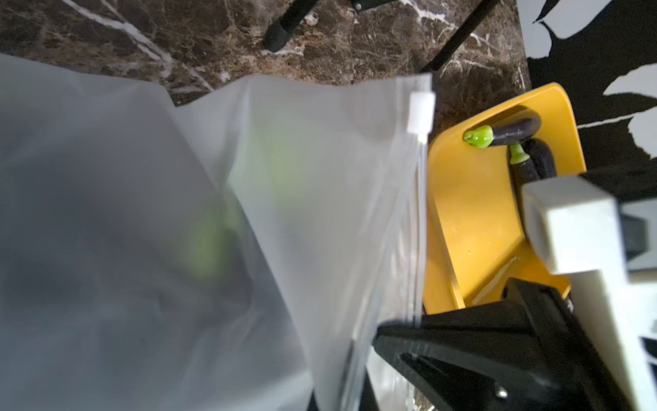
Q1. At what distance from the camera does the spot at (621, 238) appear, in cm? Return JSON.
A1. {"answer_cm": 8.1}

Q2. At what distance from the camera does the spot at (504, 157) appear, in cm? Return JSON.
A2. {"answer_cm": 42.6}

Q3. At what distance from the camera does the spot at (294, 3) appear, in cm? Return JSON.
A3. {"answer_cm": 20.9}

Q4. At what distance from the camera does the spot at (572, 46) appear, in cm? Return JSON.
A4. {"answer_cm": 49.0}

Q5. At what distance from the camera does the spot at (599, 181) appear, in cm? Return JSON.
A5. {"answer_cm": 8.8}

